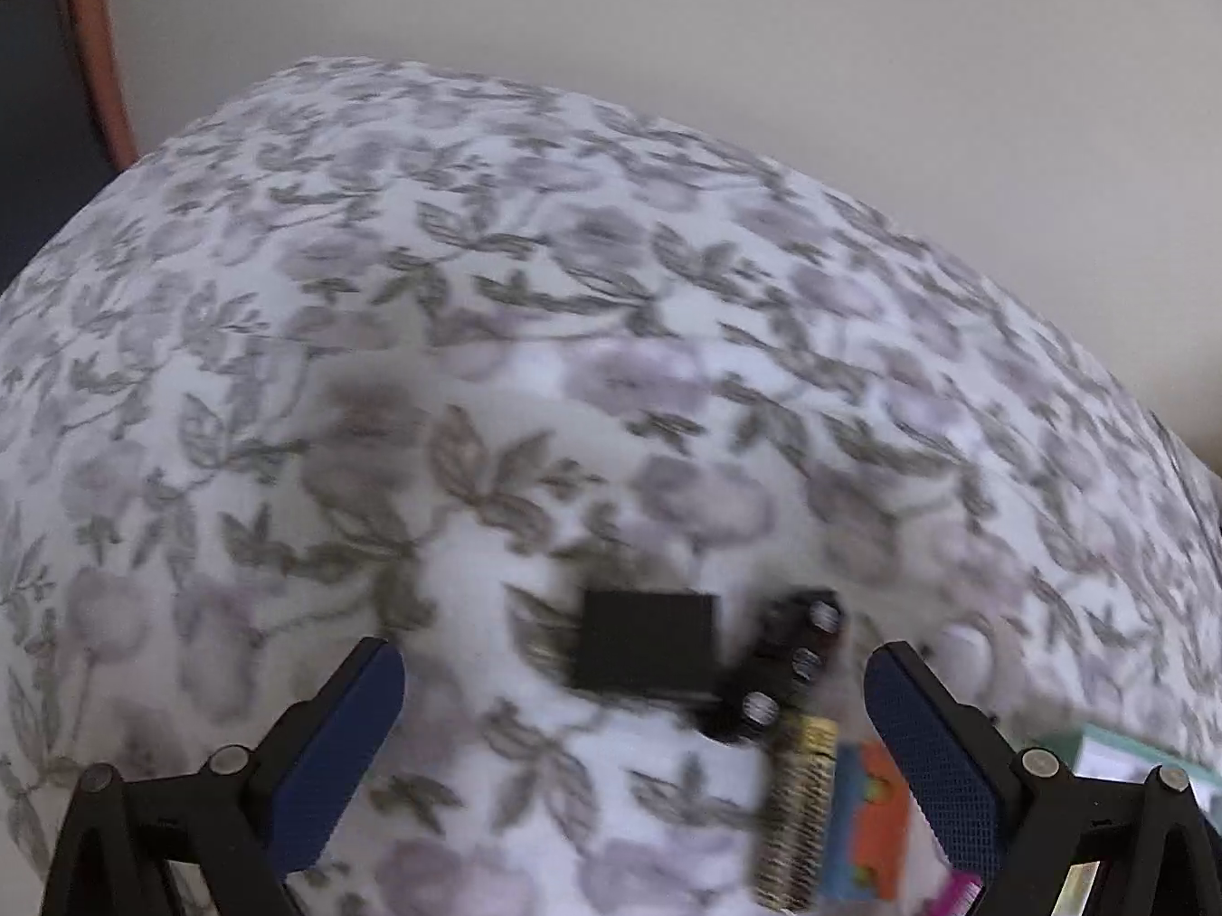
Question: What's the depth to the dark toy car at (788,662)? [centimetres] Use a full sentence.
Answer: Along the camera's viewing axis, the dark toy car at (788,662) is 18.7 cm out.

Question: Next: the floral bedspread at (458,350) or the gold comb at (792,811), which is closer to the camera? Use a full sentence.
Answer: Of the floral bedspread at (458,350) and the gold comb at (792,811), the one in front from the camera's view is the gold comb.

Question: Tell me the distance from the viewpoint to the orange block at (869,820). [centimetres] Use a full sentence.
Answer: In camera coordinates, the orange block at (869,820) has a depth of 17.1 cm.

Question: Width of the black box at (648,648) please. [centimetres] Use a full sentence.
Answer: From the image, the width of the black box at (648,648) is estimated at 5.0 cm.

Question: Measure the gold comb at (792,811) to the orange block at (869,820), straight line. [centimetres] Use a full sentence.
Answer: Between the gold comb at (792,811) and the orange block at (869,820), the distance is 3.5 cm.

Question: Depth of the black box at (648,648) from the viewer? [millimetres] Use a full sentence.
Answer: The camera is separated from the black box at (648,648) by 185 mm.

